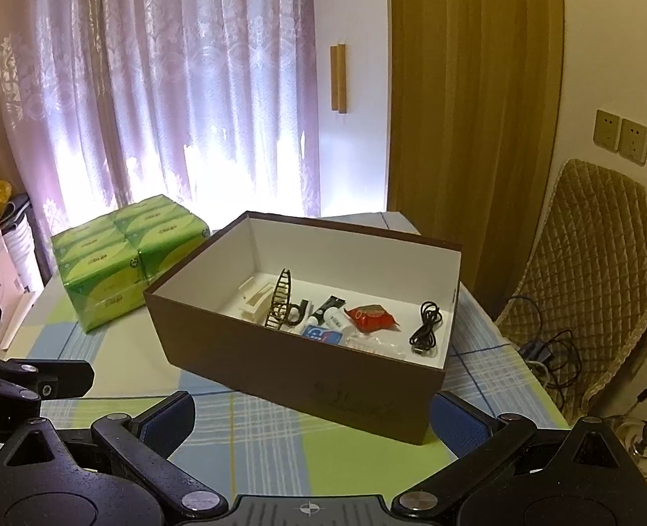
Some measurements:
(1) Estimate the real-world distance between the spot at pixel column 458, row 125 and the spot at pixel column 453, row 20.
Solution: Roughly 0.256 m
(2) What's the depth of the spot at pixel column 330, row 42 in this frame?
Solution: Roughly 1.121 m
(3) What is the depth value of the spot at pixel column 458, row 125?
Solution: Roughly 0.789 m
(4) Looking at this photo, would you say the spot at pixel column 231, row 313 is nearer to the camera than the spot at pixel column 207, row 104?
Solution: Yes
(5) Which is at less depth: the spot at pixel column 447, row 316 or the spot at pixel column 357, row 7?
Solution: The spot at pixel column 447, row 316
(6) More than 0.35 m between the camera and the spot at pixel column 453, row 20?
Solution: Yes
